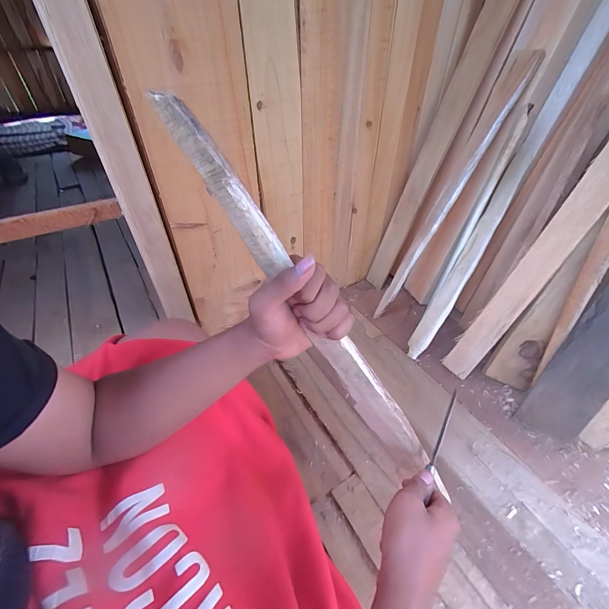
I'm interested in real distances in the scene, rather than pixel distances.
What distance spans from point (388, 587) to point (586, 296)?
54.1 centimetres

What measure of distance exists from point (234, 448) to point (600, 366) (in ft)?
2.00

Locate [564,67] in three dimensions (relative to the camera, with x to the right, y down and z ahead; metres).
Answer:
(0.503, -0.458, 0.592)

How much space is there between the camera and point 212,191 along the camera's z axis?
23.1 centimetres

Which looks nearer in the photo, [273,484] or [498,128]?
[273,484]

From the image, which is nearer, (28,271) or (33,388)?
(33,388)

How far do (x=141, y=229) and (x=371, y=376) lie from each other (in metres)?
0.44

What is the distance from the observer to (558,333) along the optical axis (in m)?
0.56

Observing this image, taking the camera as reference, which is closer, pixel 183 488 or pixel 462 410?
pixel 183 488

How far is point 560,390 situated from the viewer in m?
0.55

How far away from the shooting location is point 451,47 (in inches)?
26.36

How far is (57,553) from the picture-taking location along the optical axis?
28.7 cm

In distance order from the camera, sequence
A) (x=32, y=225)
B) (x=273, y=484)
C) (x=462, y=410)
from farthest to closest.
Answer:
(x=462, y=410) → (x=32, y=225) → (x=273, y=484)

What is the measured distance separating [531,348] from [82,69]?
858 millimetres

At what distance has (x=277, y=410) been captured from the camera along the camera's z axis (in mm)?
600

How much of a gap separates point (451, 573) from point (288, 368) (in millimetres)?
422

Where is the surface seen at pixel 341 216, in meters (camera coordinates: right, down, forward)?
(0.088, -0.213, 0.738)

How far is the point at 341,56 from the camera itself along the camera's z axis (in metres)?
0.55

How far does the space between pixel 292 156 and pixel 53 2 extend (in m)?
0.36

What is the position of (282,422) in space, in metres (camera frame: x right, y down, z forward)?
(-0.042, 0.225, 0.585)

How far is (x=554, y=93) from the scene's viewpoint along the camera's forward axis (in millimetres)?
612

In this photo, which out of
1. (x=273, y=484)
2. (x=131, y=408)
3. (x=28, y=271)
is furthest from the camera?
(x=28, y=271)

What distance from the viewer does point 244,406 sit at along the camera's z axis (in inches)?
18.56
